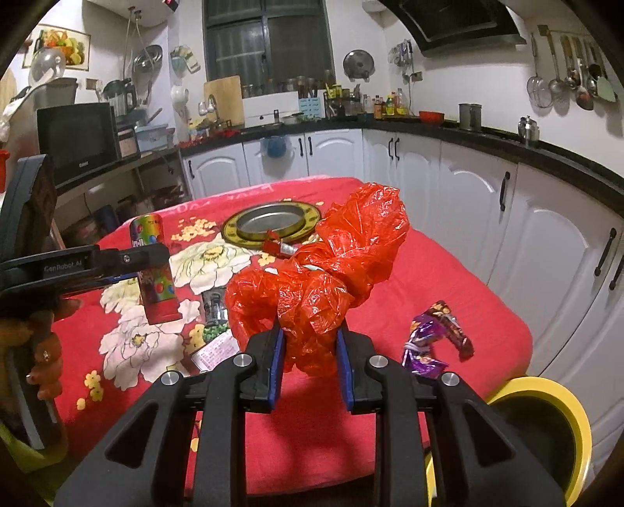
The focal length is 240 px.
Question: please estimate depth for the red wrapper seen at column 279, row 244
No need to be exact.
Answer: Around 36 cm

